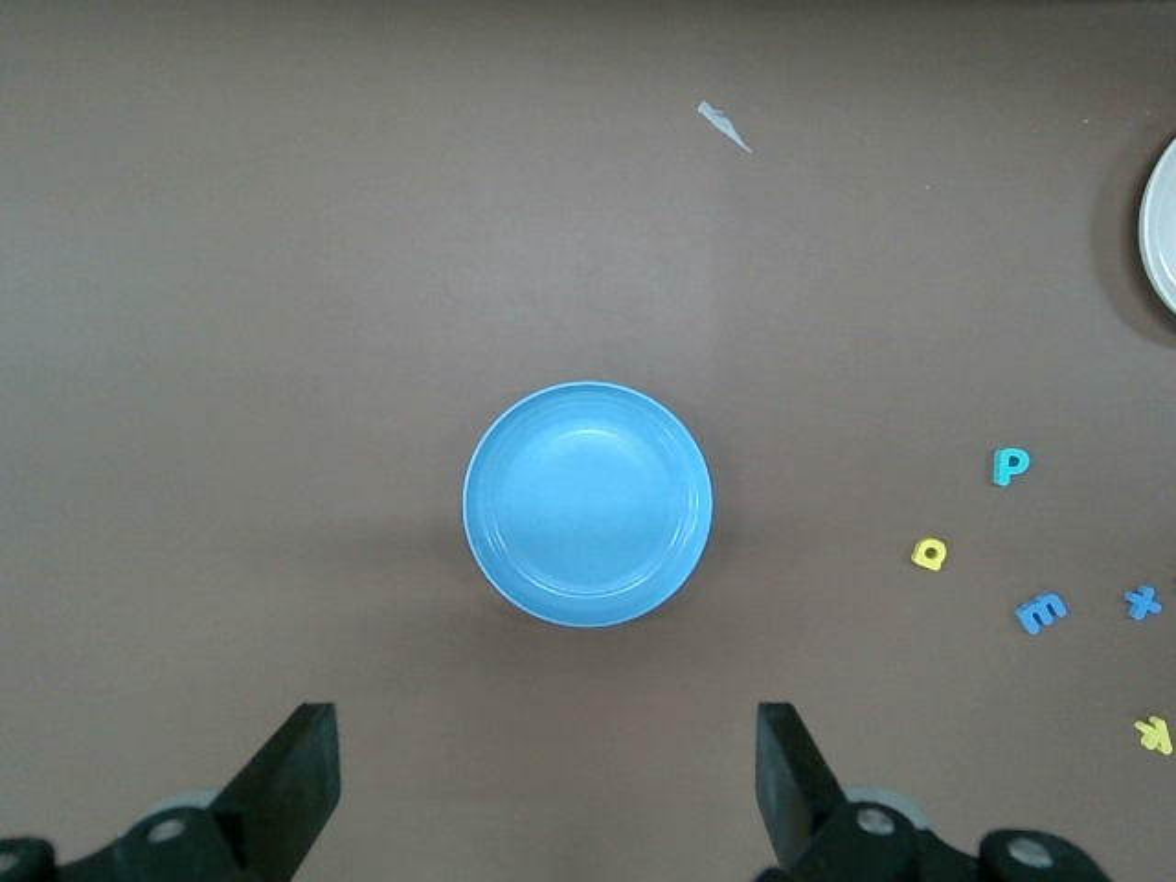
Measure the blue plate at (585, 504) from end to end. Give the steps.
True size: about 19.6 cm
Edges: (463, 504), (712, 504)
Apparent size = 712 - 463 = 249 px
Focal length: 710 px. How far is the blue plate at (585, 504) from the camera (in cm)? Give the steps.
Distance = focal length * true size / apparent size = 710 * 19.6 / 249 = 55.9 cm
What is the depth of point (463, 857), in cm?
61.5
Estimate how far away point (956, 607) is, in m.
0.61
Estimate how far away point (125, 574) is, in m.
0.58
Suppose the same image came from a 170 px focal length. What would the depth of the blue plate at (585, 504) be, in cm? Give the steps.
Distance = focal length * true size / apparent size = 170 * 19.6 / 249 = 13.4 cm
